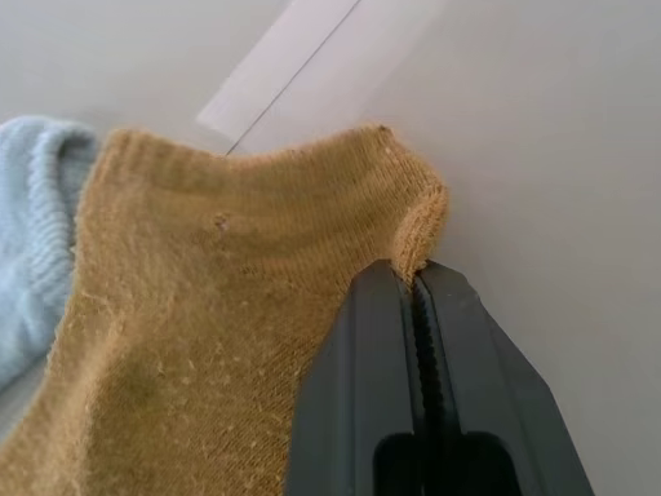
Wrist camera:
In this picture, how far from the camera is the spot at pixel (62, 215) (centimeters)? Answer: 13.7 cm
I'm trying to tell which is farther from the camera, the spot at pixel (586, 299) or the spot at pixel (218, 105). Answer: the spot at pixel (218, 105)
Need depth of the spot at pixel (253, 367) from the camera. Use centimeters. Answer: 9.6 cm
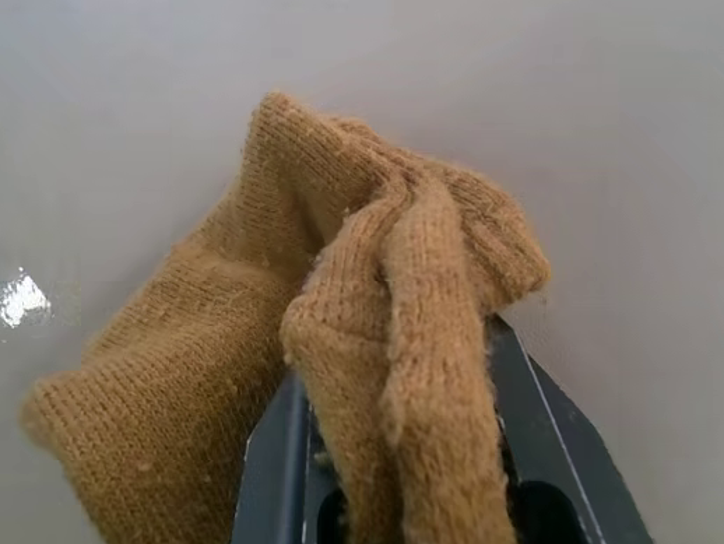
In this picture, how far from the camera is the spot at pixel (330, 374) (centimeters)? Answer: 6.6 cm
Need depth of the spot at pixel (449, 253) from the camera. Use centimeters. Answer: 7.4 cm
